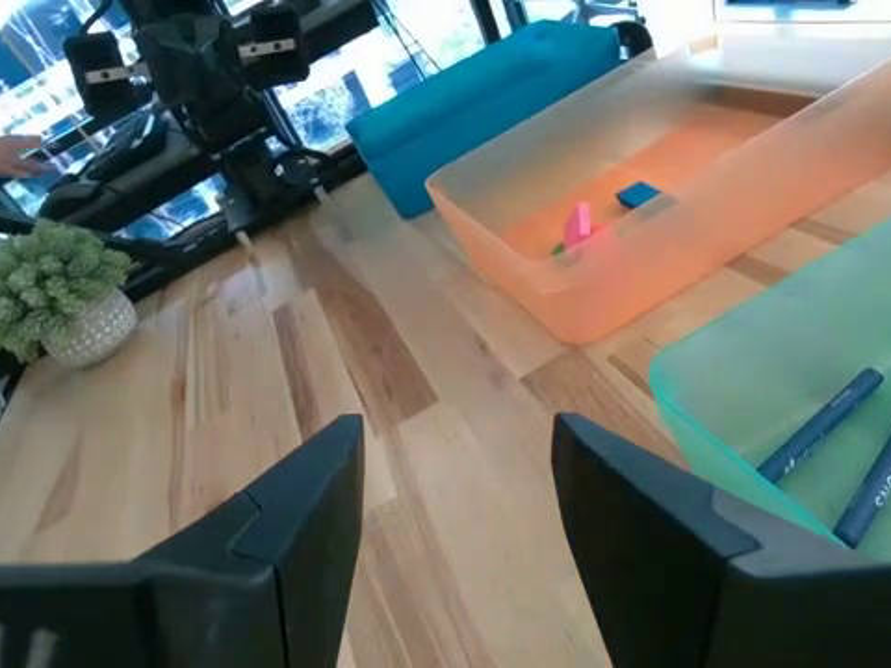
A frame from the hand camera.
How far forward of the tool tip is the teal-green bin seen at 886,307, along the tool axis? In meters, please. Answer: roughly 0.138 m
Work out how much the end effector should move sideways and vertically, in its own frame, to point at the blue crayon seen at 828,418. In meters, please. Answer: right: 0.157 m / down: 0.060 m
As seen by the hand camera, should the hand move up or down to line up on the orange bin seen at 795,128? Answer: up
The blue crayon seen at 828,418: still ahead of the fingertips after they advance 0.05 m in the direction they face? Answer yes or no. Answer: yes
